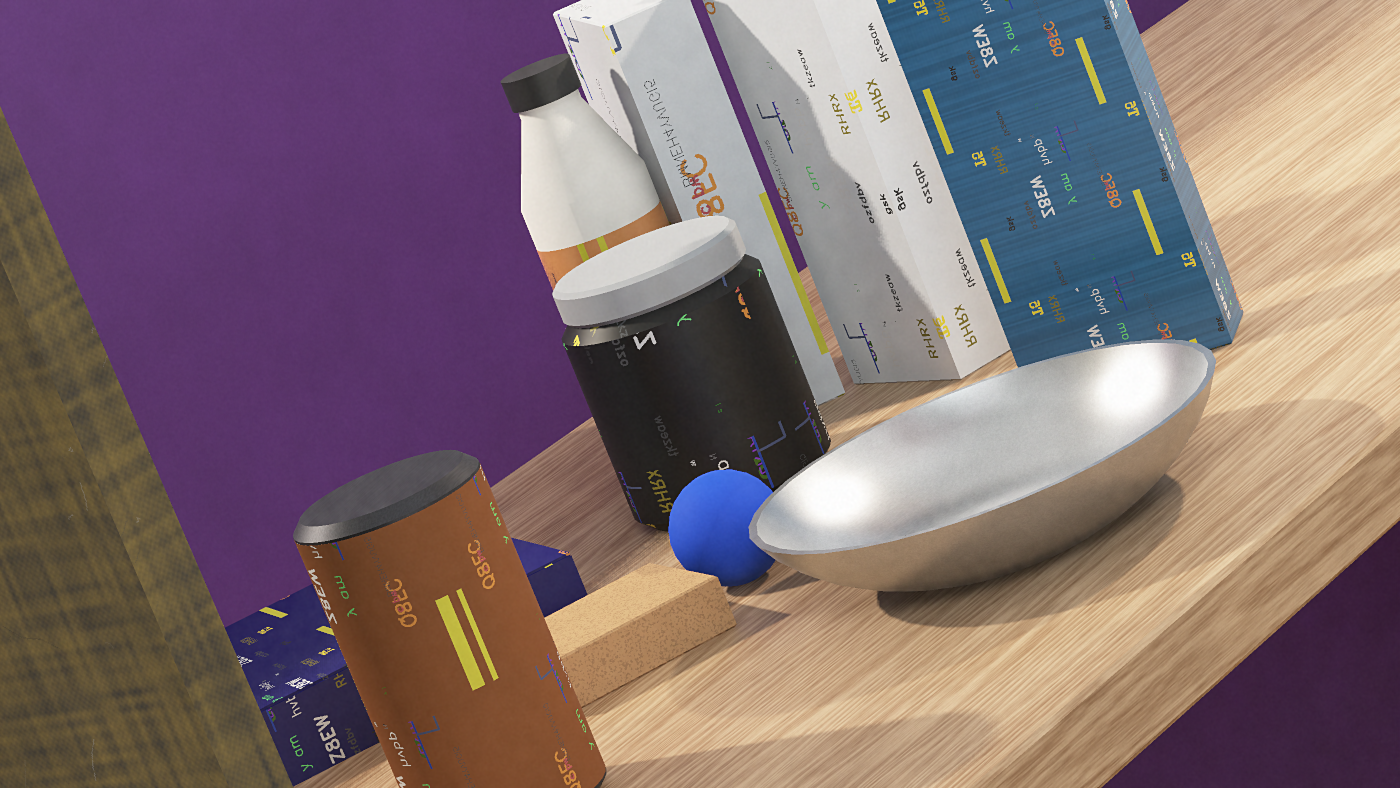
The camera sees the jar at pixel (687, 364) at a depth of 6.4 ft.
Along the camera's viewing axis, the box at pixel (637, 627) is 5.9 ft out.
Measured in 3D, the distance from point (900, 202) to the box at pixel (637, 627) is 0.9 ft.
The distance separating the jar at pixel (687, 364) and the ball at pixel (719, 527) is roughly 0.4 ft.
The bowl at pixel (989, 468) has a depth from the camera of 6.0 ft.
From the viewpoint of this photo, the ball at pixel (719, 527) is 6.0 ft away.
